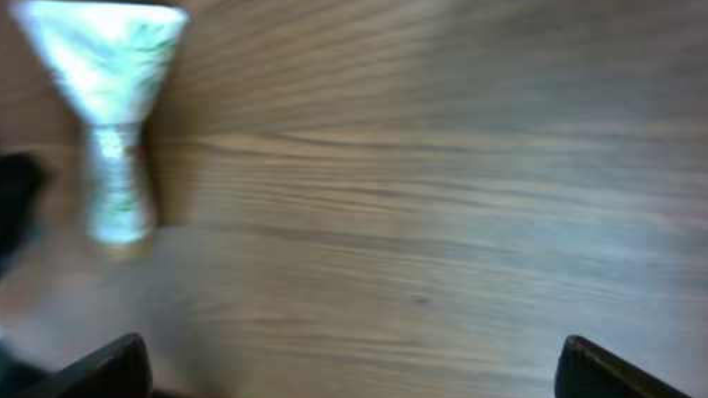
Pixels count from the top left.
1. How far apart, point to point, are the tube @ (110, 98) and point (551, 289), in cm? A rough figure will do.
27
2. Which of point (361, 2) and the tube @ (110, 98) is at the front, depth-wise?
point (361, 2)
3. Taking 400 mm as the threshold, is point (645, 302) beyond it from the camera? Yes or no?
No.
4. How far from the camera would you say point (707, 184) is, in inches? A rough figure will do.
8
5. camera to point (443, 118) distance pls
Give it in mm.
228
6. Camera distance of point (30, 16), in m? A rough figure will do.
0.23
